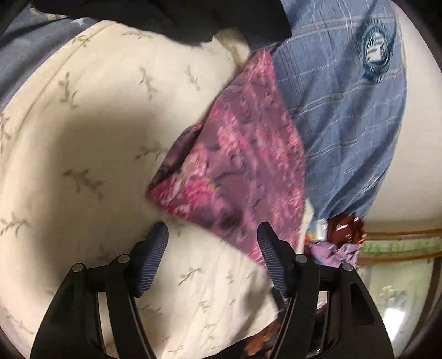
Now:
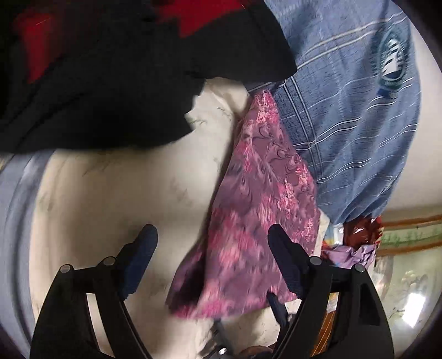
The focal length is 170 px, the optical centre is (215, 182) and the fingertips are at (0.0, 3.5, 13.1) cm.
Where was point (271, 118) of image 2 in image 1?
[268, 72]
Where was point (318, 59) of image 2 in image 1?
[309, 35]
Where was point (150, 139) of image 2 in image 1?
[176, 32]
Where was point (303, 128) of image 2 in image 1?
[295, 92]
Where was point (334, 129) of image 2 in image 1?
[323, 100]
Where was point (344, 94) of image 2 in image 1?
[332, 70]
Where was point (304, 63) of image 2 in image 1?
[298, 36]
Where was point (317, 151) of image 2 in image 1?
[307, 120]
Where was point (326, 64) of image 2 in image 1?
[316, 41]
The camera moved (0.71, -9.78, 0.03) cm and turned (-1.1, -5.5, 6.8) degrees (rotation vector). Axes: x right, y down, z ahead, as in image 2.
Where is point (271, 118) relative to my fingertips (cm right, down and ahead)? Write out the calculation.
Same point in image 1: (268, 72)
Lens distortion: too large to triangulate
Estimated depth ≈ 20.0 cm
Right of the camera ≈ 7.3 cm
Down from the camera ≈ -8.3 cm
Offset = (right, down, depth) - fingertips = (7.3, -8.3, 20.0) - (0.0, 3.5, 13.1) = (7.3, -11.8, 6.9) cm
Would the fingertips close on that exact spot? no
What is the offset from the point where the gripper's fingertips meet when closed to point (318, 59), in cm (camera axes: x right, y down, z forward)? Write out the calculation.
Same point in image 1: (309, 35)
Lens distortion: too large to triangulate
Estimated depth ≈ 13.8 cm
Right of the camera ≈ 12.5 cm
Down from the camera ≈ -15.0 cm
Offset = (right, down, depth) - fingertips = (12.5, -15.0, 13.8) - (0.0, 3.5, 13.1) = (12.5, -18.5, 0.7) cm
Would the fingertips close on that exact spot? no
